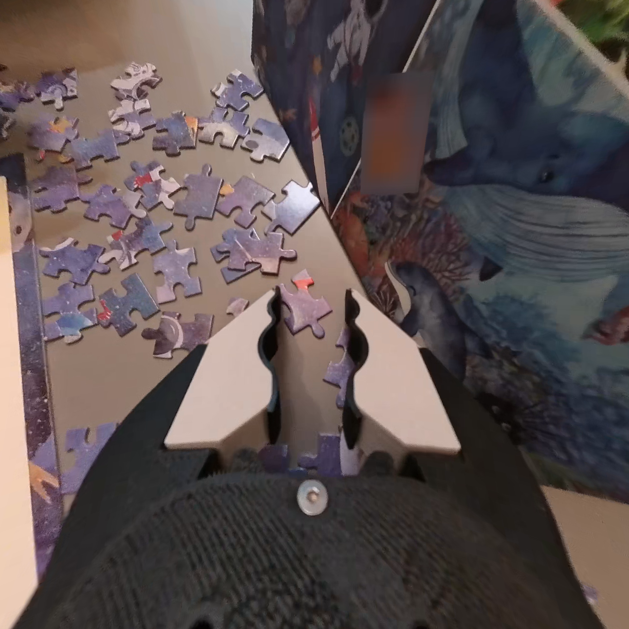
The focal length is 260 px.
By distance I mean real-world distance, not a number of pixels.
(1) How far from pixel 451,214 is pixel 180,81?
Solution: Approximately 0.236 m.
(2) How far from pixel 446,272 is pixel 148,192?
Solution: Approximately 0.193 m.
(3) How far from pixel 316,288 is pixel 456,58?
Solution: Approximately 0.109 m.
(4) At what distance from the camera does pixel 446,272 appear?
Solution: Approximately 0.104 m.
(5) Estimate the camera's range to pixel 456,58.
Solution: Approximately 0.080 m.
